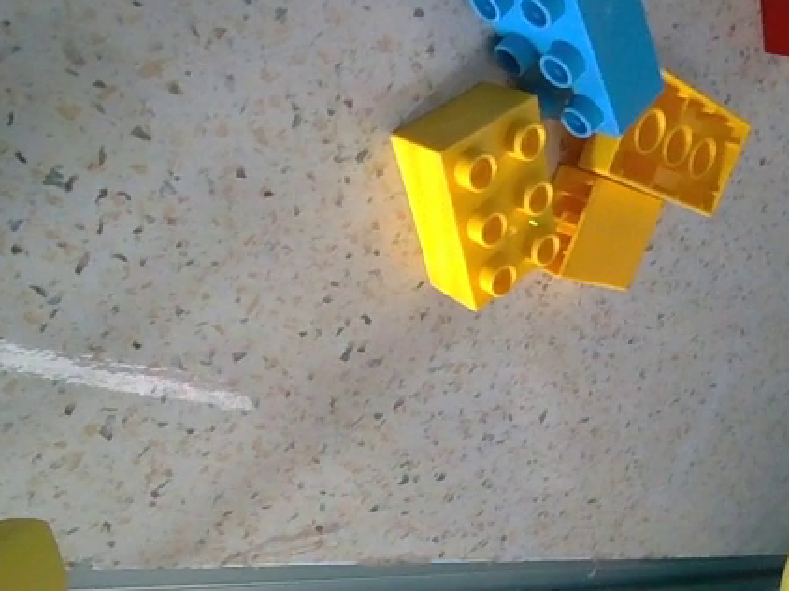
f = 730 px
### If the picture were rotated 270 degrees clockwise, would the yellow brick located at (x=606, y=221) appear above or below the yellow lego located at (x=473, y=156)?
above

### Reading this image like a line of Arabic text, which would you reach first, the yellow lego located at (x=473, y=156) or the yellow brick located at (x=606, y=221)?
the yellow brick

